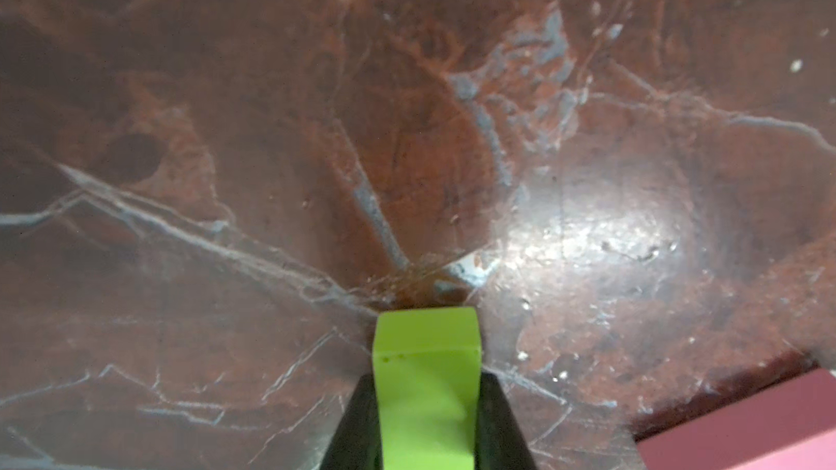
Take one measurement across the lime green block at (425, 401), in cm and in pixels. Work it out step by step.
Real size ≈ 2.4 cm
Edge pixels: (378, 404), (477, 398)
Apparent size = √((477 - 378)² + (404 - 398)²) = 99 px
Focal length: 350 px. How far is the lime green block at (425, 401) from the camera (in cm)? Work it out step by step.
Distance from the camera = focal length × real size / apparent size = 350 × 2.4 / 99 = 8.5 cm
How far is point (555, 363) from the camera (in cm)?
10.2
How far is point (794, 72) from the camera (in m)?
0.071
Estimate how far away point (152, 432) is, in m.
0.108
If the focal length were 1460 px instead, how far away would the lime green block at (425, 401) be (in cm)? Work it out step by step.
Distance from the camera = focal length × real size / apparent size = 1460 × 2.4 / 99 = 35.4 cm
